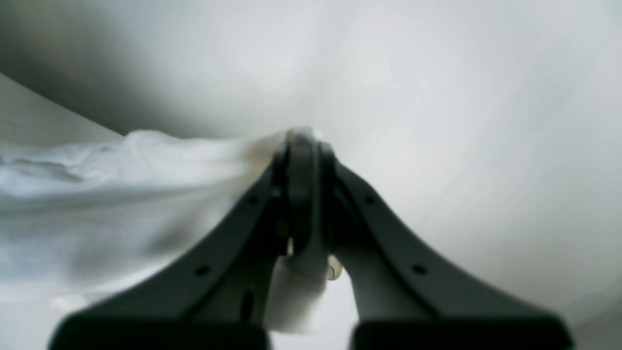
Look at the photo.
What's the distance to the point at <8, 67> from the camera position in cm? Round it. About 58 centimetres.
please estimate depth for the point at <135, 35>
Measure in cm. Round it. About 51 centimetres.
Is the point at <274, 25> nearer than 90 centimetres to the camera or not? True or false? True.
Which is nearest the camera out of the point at <555, 230> and the point at <535, 87>? The point at <535, 87>.
